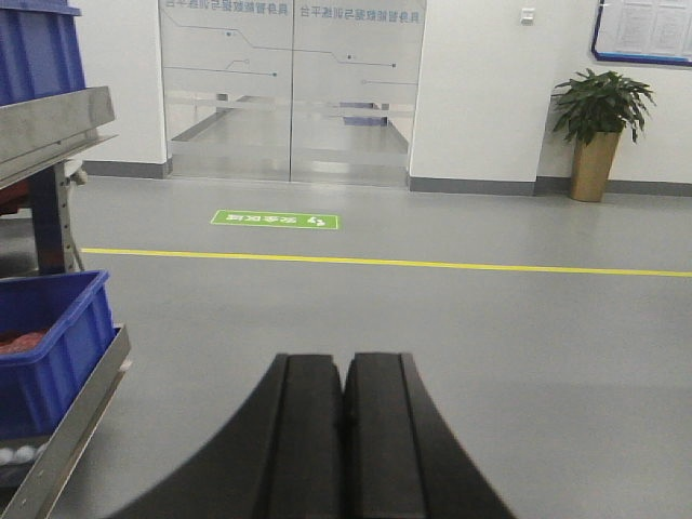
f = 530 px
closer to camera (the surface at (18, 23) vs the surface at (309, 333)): The surface at (18, 23).
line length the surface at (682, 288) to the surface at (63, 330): 8.6 ft.
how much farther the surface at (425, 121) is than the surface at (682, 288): 4.4 ft.
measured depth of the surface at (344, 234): 9.8 ft.
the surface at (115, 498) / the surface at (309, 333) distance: 2.8 ft.
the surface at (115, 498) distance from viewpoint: 4.0 ft.
